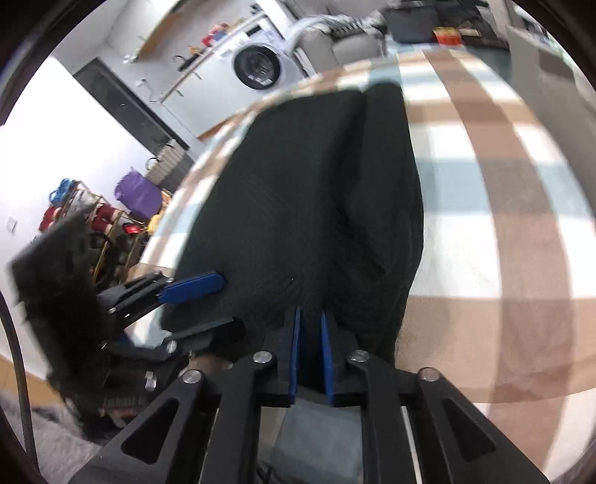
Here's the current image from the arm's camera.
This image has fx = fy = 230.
Report the depth value at the spot at (159, 139). Tell me briefly. Answer: About 261.2cm from the camera.
Of the spot at (466, 333) and the spot at (382, 100), which one is farther from the camera? Tell me briefly. Answer: It would be the spot at (382, 100).
Tell which is farther away: the spot at (231, 172) or the spot at (227, 264). Tell me briefly. Answer: The spot at (231, 172) is the more distant one.
what depth is the spot at (153, 191) at
Tell me briefly. Answer: About 148.8cm.
